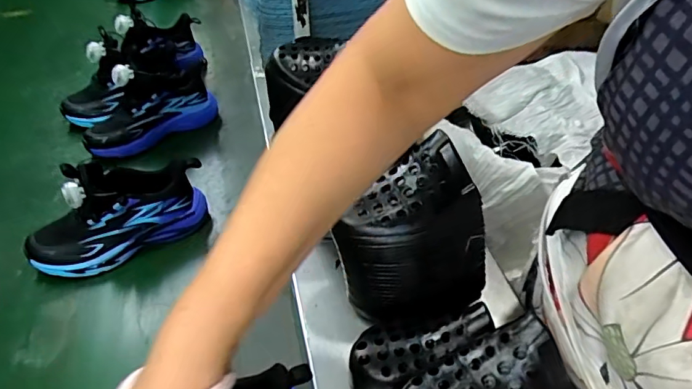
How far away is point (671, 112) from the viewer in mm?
184

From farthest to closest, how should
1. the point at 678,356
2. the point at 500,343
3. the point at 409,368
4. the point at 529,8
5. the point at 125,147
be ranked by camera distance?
the point at 125,147
the point at 409,368
the point at 500,343
the point at 678,356
the point at 529,8

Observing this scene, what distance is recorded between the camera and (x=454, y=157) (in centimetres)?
44.0

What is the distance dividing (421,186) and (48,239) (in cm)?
47.7

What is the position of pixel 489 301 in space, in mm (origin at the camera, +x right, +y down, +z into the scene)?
(158, 118, 526)

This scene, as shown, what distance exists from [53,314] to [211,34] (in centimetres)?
77.8

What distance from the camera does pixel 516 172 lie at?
87.1 cm

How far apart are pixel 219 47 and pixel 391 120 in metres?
0.866

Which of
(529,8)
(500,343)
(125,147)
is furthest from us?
(125,147)

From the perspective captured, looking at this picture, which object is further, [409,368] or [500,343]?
[409,368]

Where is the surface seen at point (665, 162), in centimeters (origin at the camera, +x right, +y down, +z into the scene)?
(13.0, -1.3, 19.4)

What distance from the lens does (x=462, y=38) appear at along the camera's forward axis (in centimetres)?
24.7

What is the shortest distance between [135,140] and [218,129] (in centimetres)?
13.6

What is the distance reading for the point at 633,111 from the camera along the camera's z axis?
0.202 metres

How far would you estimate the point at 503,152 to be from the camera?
0.976 meters

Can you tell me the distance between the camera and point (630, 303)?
280 mm

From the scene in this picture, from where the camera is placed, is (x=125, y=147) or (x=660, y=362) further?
(x=125, y=147)

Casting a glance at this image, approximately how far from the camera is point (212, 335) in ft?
0.789

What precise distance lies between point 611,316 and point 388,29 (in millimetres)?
220

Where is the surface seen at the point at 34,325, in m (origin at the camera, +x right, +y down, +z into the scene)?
(-0.354, 0.150, 0.544)

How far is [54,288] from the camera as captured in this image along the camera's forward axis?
58.3cm

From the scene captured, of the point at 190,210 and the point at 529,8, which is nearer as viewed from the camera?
the point at 529,8

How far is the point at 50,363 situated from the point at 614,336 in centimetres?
54.1
